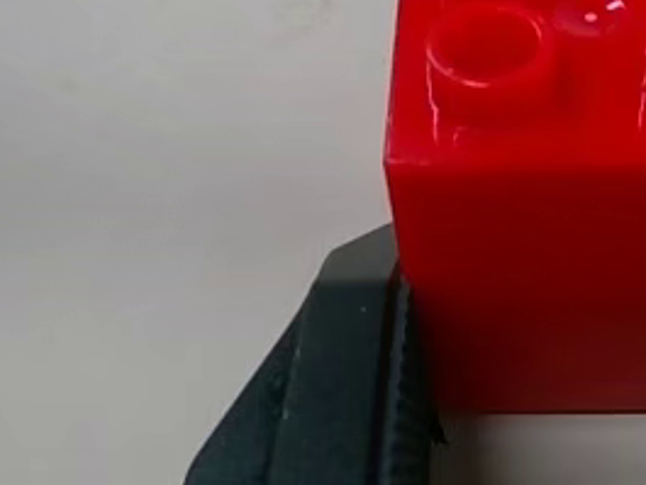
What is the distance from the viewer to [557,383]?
85 millimetres

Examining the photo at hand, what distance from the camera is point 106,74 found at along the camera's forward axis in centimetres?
13.2

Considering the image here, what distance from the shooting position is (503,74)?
0.067 metres

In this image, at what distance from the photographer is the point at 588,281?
7.5cm

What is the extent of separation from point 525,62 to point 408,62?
0.033ft

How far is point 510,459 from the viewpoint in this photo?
96 millimetres

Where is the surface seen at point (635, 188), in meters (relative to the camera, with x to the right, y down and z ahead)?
(0.022, -0.004, 0.067)

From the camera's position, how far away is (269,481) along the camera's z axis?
65 mm

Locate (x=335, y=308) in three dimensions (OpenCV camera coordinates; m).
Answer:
(0.001, 0.005, 0.077)

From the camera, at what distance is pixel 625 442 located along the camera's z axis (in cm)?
9.4

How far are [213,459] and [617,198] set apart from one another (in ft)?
0.110

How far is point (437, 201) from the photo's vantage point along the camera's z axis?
0.232 ft

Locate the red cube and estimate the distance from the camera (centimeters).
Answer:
[600, 147], 6.6 centimeters

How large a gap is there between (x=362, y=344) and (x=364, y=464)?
0.011 meters
